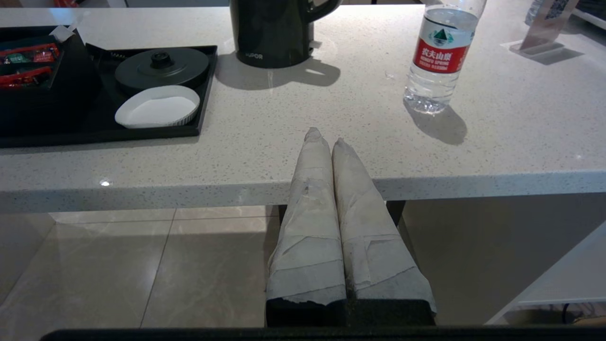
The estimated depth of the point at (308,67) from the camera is 51.9 cm.
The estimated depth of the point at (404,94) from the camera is 45.3 cm.
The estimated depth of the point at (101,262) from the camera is 120.8 cm.
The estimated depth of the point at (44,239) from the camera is 126.2 cm.
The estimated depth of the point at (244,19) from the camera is 47.1 cm.
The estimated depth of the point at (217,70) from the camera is 50.9 cm.
